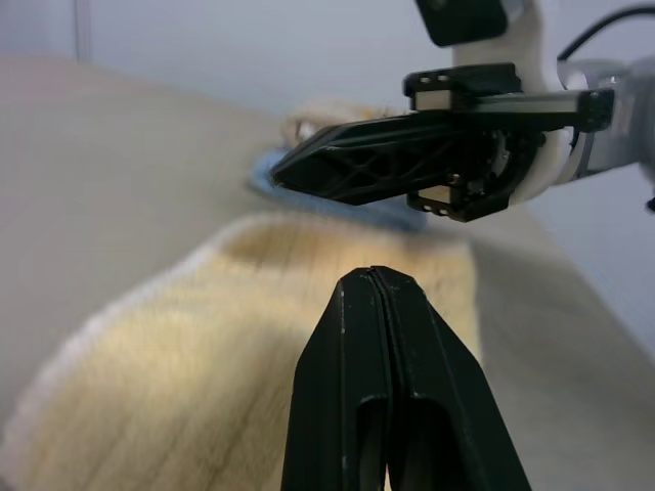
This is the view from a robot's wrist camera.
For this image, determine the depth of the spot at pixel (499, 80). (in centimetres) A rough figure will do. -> 16
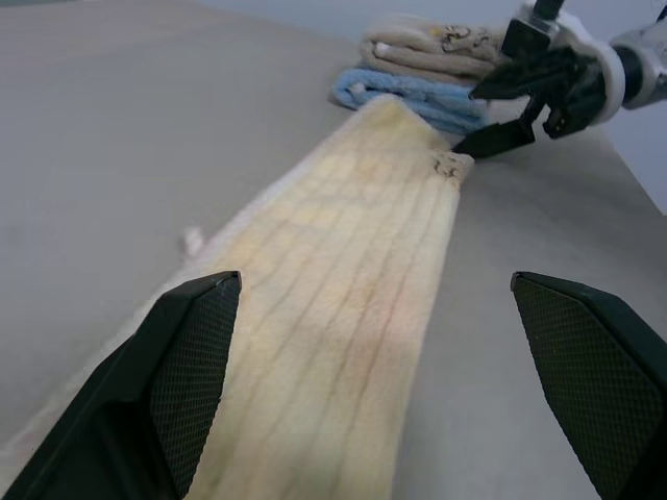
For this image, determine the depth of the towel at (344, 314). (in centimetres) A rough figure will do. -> 18
